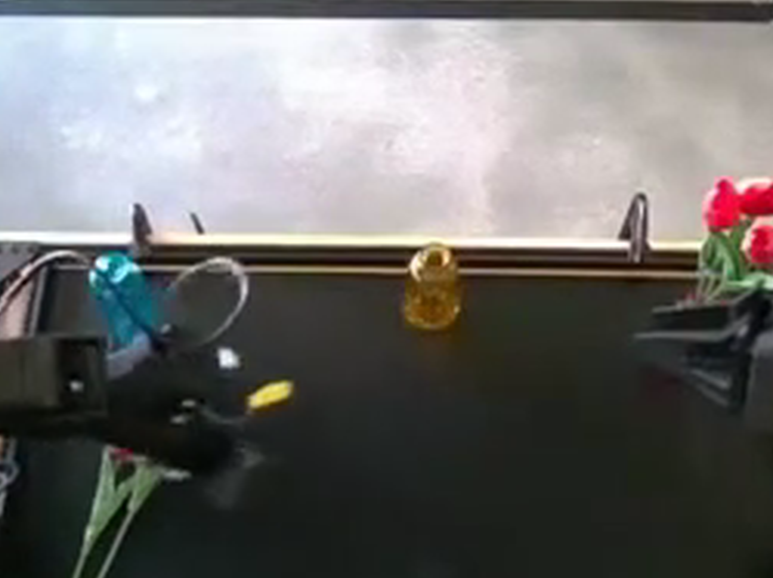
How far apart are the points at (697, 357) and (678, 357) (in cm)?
1.2
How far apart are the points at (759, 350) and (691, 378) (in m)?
0.08
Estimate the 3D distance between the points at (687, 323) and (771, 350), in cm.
13.4
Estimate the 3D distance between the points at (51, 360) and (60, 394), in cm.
2.9
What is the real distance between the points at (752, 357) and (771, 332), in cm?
3.0
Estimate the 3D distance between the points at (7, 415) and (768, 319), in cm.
54.6
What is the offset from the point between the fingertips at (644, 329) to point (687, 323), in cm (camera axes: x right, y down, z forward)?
3.3, -0.5, 1.3
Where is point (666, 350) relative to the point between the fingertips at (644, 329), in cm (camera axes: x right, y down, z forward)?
0.4, 1.7, -3.6
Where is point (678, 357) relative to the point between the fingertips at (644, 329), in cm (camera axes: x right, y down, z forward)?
1.1, 2.1, -4.1
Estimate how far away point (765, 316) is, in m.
0.67
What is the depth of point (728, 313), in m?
0.67
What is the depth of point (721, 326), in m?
0.68
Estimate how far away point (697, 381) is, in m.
0.62
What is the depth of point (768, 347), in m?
0.55
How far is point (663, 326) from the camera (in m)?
0.69
